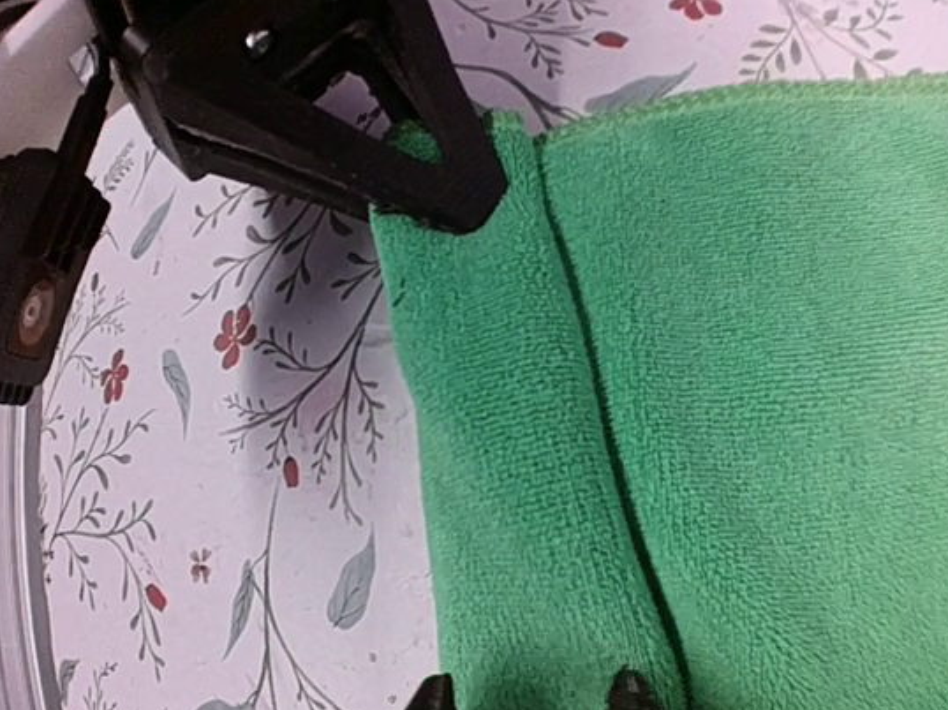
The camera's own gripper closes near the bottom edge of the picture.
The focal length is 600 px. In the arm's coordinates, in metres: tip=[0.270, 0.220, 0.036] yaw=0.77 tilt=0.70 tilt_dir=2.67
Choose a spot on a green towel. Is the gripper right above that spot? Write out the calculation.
Green towel: at (746, 372)
Going straight down, the gripper lands at: (544, 684)
Offset right in the picture ≈ 0.039 m
Offset up in the picture ≈ 0.056 m
Picture right, in the arm's axes = (cos(yaw), sin(yaw)) = (cos(0.77), sin(0.77)) = (0.718, 0.696)
Picture up, in the arm's axes = (-sin(yaw), cos(yaw)) = (-0.696, 0.718)
Move = offset right * picture right + offset up * picture up = 0.039 * (0.718, 0.696) + 0.056 * (-0.696, 0.718) = (-0.011, 0.067) m
New position = tip + move = (0.270, 0.220) + (-0.011, 0.067) = (0.259, 0.287) m
Length of the move = sqrt((-0.011)^2 + 0.067^2) = 0.068 m
Lined up (within 0.02 m)? 0.068 >= 0.02, so no
